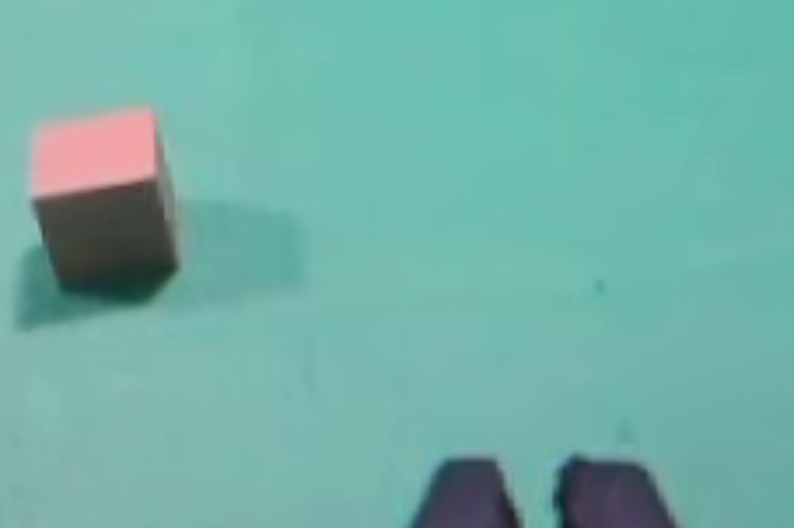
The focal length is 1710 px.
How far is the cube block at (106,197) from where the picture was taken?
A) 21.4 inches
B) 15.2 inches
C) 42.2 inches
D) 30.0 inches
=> B)
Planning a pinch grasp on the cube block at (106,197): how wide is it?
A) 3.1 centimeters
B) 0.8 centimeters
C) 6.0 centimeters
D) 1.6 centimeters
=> A)
